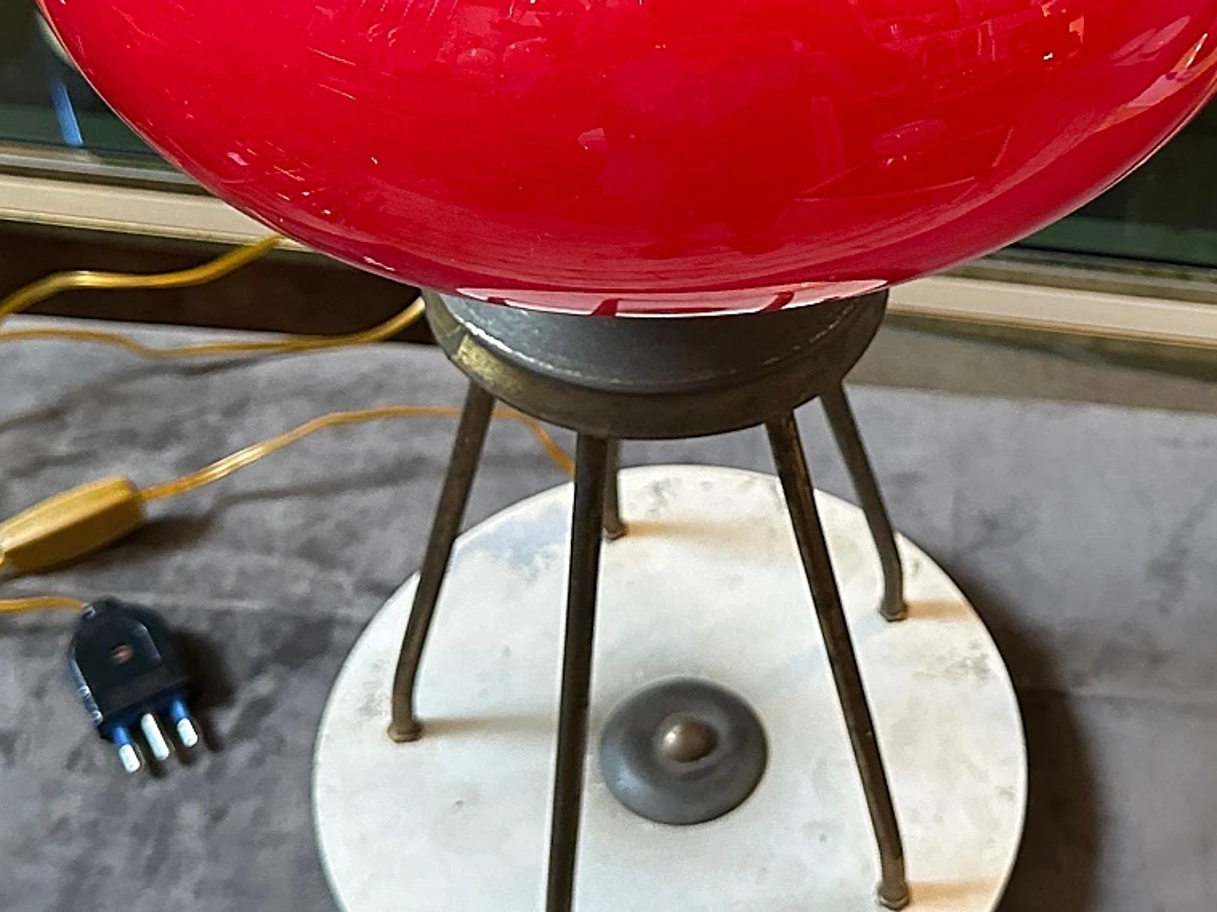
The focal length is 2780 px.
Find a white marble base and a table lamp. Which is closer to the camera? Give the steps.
White marble base: pixel (646, 891), depth ≈ 81.0 cm
Table lamp: pixel (669, 56), depth ≈ 53.2 cm
Comparison: 53.2 < 81.0
Closer to the camera: table lamp
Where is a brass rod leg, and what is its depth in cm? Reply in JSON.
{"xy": [574, 710], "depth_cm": 72.6}
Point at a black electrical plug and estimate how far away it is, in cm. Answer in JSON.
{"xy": [133, 683], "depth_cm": 86.0}
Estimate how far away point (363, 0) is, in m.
0.539
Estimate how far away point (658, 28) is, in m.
0.530
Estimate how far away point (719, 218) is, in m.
0.553
